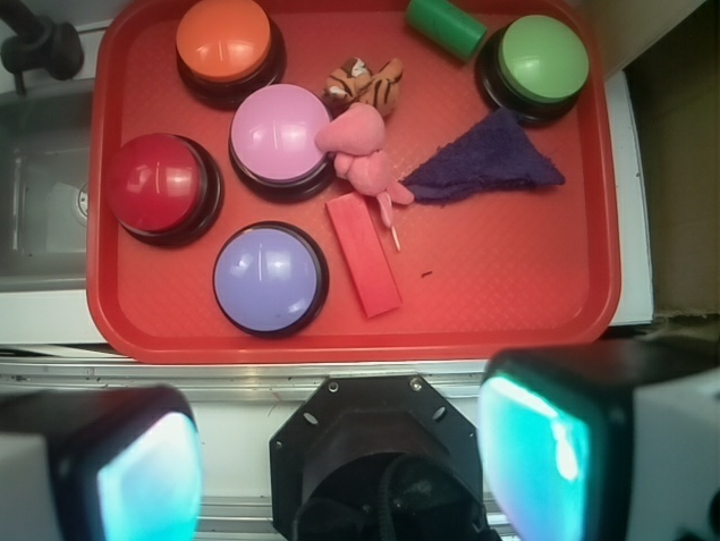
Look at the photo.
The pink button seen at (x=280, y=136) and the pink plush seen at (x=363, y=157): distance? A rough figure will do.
2 inches

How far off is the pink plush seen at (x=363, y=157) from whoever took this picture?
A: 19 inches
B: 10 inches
B

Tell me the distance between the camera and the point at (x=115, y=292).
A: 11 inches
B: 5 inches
A

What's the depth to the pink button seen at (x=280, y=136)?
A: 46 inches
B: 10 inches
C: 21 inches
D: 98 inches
B

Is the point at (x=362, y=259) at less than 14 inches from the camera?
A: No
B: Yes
B

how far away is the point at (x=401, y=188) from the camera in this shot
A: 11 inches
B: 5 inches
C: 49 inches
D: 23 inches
A

